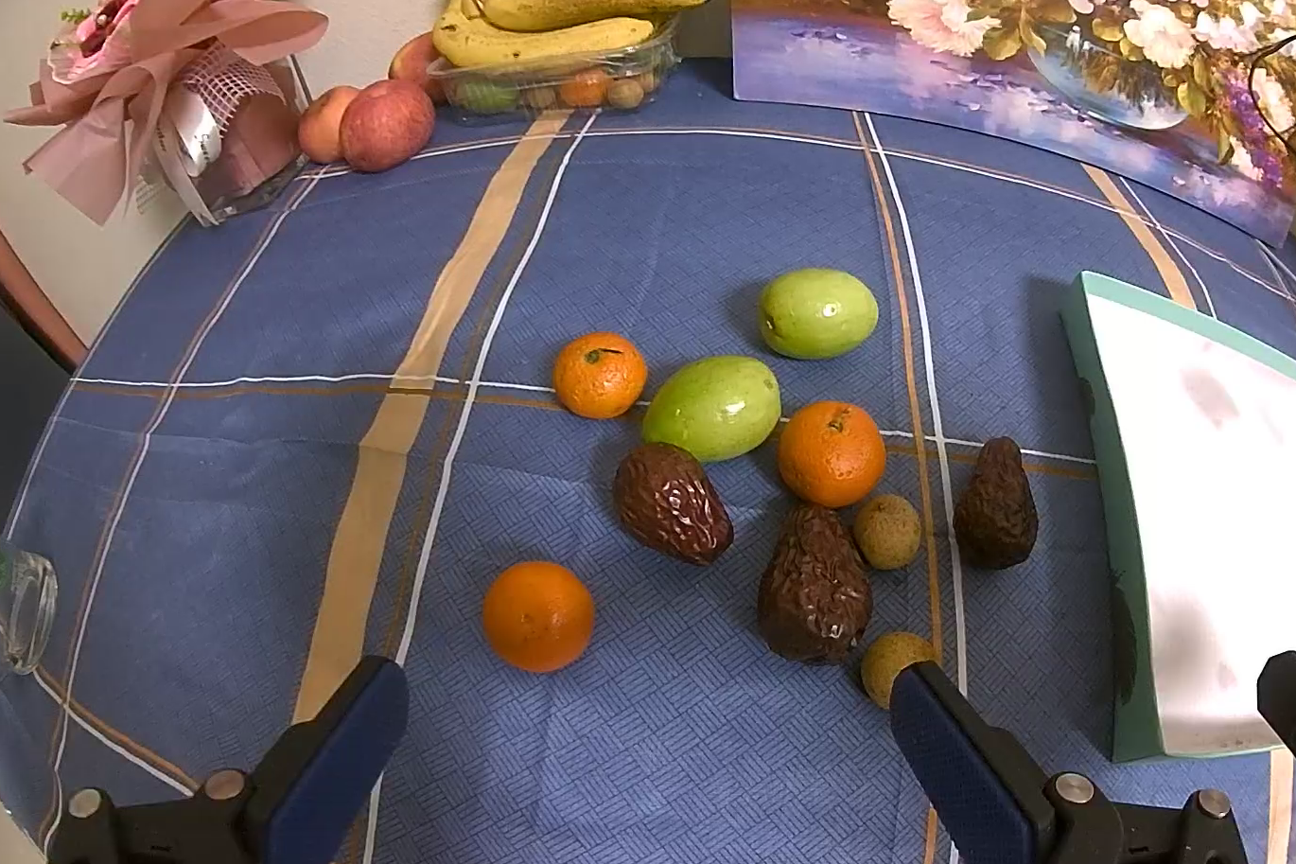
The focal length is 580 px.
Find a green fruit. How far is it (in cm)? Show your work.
Position in the image: (721, 407)
Endpoints: (662, 386), (775, 426)
Apparent span = sqrt((775 - 662)**2 + (426 - 386)**2) = 120 px
Actual span ~ 4.2 cm
Depth = focal length * actual span / apparent span = 580 * 4.2 / 120 = 20.3 cm
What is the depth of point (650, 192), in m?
0.300
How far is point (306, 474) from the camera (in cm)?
23.5
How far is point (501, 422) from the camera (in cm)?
23.5
